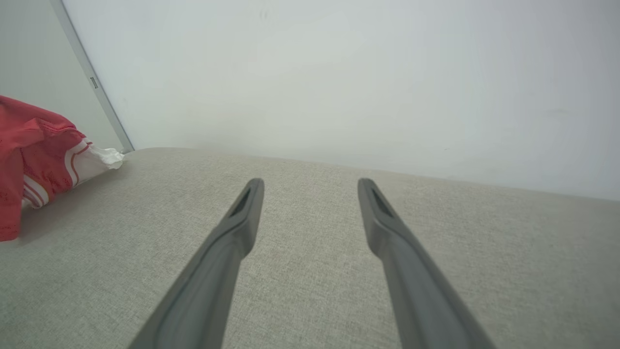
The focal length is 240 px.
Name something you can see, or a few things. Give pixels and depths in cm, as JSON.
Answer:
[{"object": "pale wall", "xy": [339, 73], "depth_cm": 48.5}]

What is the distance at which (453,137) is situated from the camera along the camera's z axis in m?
0.463

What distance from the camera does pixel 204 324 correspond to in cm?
5.5

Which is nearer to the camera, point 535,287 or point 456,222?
point 535,287

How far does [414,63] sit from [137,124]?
2.999 feet

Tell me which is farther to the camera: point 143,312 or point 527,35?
point 527,35

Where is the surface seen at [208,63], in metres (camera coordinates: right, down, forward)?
(-0.257, -0.275, 0.596)

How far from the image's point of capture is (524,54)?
0.360m

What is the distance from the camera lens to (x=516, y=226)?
256 millimetres

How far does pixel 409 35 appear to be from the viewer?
409mm

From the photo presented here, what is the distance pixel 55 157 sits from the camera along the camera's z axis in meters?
0.358

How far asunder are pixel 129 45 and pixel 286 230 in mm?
770

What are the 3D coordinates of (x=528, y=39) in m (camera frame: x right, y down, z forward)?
(0.343, -0.207, 0.350)

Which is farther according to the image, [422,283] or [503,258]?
[503,258]

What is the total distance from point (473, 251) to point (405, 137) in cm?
31.2

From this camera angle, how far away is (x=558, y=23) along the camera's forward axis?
32.7cm

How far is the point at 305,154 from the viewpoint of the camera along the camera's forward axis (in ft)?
2.025

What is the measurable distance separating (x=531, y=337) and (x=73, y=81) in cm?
117.8
